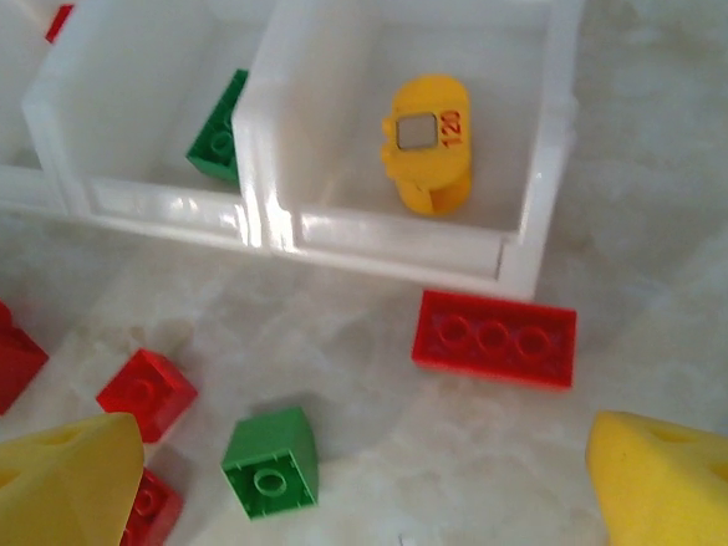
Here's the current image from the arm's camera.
Prompt: The red lego seen at (471, 335) on the left side of the tool? Return a boolean.
Response: false

Prompt: In the wrist-mounted camera's frame, is an up or a down shift needed to point at the green brick seen at (269, 465)?
Response: down

Prompt: Relative to my fingertips, how far to the side is the long red block seen at (4, 358) (meters)?
Response: left by 0.185 metres

Prompt: Is the green brick seen at (269, 465) sitting left or right of the fingertips?
Response: left

